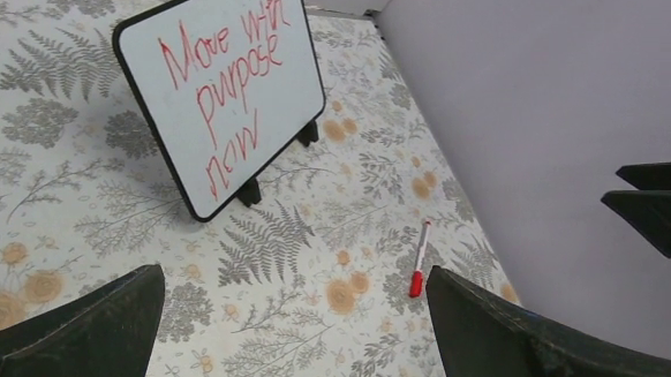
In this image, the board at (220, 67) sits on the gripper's left.
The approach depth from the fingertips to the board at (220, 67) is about 14in.
